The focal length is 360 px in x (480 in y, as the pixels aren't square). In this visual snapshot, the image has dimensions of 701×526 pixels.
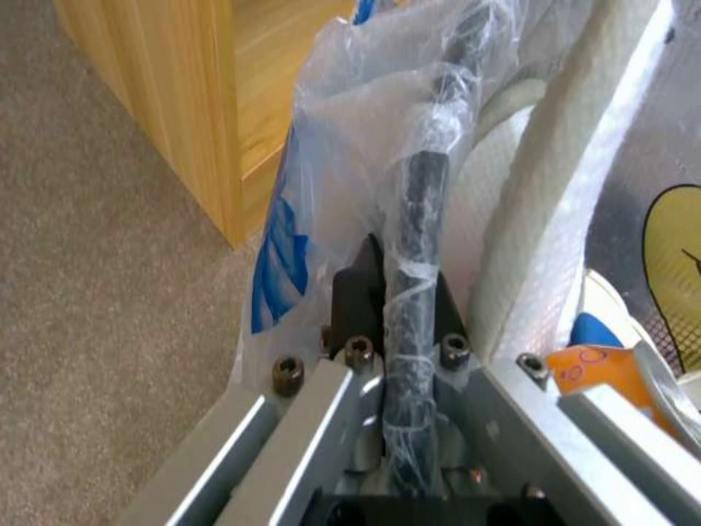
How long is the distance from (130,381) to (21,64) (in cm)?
38.8

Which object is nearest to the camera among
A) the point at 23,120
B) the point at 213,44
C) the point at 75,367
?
the point at 213,44

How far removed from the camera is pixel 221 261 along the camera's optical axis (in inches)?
17.20

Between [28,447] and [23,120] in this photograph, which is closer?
[28,447]

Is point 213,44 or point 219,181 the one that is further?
point 219,181

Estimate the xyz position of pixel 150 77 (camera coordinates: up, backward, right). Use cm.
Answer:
(15.2, -38.2, -21.5)

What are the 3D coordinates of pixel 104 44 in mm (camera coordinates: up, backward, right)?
(205, -437, -305)

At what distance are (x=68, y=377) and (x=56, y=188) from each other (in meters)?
0.186

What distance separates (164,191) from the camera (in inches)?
18.01

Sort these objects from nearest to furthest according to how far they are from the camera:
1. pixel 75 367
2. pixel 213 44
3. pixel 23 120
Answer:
pixel 213 44, pixel 75 367, pixel 23 120

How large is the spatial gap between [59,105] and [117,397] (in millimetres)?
324

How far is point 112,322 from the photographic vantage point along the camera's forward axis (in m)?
0.383

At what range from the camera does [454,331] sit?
105 millimetres

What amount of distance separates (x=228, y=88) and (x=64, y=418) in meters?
0.286

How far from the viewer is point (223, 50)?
0.911 feet

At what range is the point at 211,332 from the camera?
1.318 ft

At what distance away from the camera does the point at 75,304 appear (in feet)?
1.254

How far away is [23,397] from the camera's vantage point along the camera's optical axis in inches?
13.40

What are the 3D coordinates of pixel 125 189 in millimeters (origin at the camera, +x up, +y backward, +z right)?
(71, -447, -283)

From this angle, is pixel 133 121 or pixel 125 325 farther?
pixel 133 121

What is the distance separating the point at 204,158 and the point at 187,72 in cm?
7.5

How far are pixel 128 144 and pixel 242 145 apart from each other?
0.194 meters

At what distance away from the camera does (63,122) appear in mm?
464
